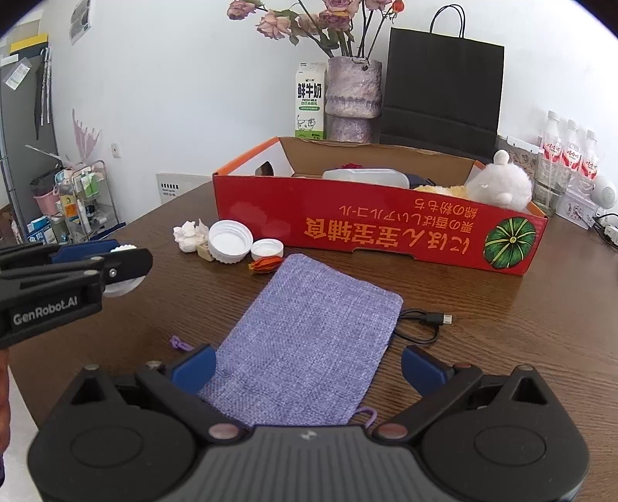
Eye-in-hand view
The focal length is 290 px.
The purple cloth pouch @ x=309, y=340 lies at roughly 17.1 cm from the camera.
The crumpled tissue @ x=188, y=236 is at a depth of 26.4 cm.
Going straight from point x=301, y=401 to point x=436, y=260 covers 18.9 cm.
Point x=194, y=179 sits 103.5 cm from the camera.
Point x=301, y=401 has a depth from the camera of 14.0 cm.
